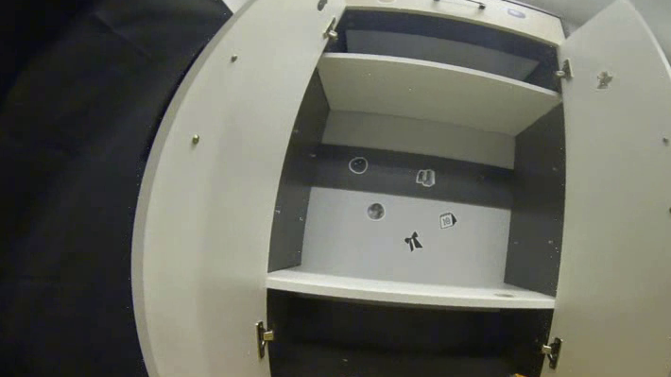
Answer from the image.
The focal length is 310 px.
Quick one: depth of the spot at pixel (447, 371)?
The camera is 17.1 inches from the spot at pixel (447, 371).
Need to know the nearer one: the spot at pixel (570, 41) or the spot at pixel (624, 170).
The spot at pixel (624, 170) is closer.
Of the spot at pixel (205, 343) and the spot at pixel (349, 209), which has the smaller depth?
The spot at pixel (205, 343).
